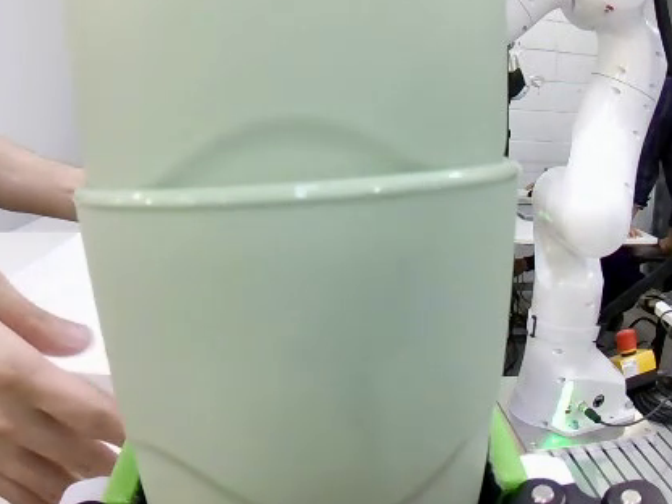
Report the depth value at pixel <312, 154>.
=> Its depth is about 68 millimetres.
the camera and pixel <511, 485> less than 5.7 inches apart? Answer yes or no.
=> Yes.
